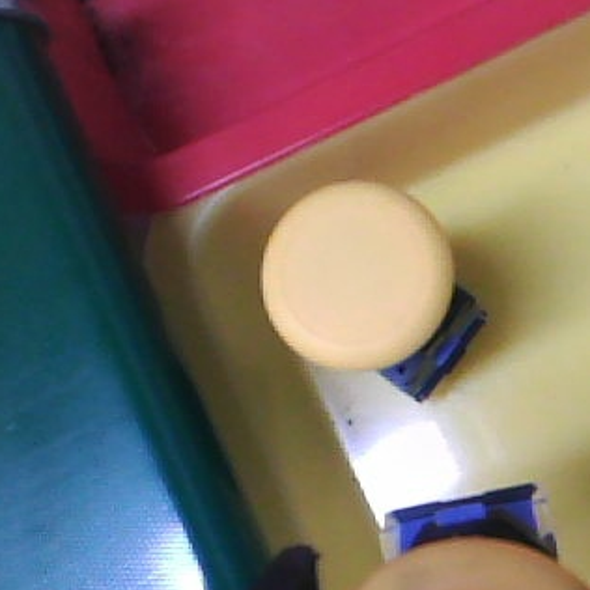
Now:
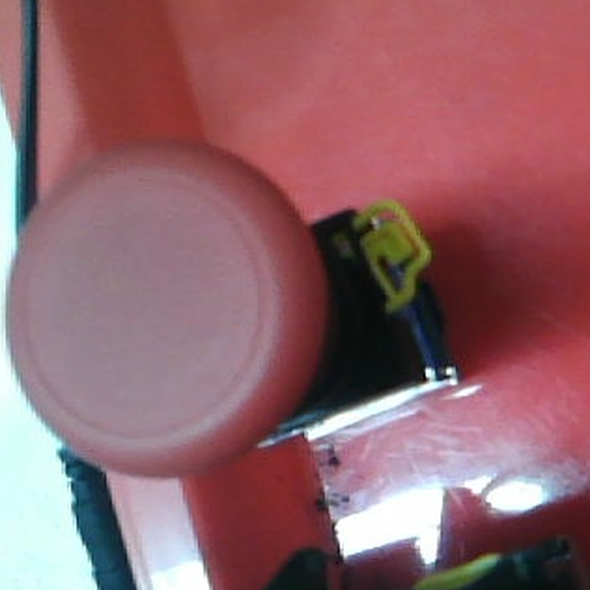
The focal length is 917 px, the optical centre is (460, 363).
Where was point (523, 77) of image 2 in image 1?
out of view
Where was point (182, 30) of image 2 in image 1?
out of view
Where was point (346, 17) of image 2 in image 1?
out of view
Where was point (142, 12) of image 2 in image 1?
out of view
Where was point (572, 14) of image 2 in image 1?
out of view
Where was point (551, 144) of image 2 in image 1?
out of view
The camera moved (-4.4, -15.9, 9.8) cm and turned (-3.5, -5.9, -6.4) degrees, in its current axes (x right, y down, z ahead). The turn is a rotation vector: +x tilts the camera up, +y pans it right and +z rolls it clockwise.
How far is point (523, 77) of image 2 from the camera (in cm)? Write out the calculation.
Match in image 1: out of view, so can't triangulate
Depth by eye ~ 17.8 cm
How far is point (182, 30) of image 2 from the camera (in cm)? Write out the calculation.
Match in image 1: out of view, so can't triangulate
Depth by eye ~ 18.8 cm
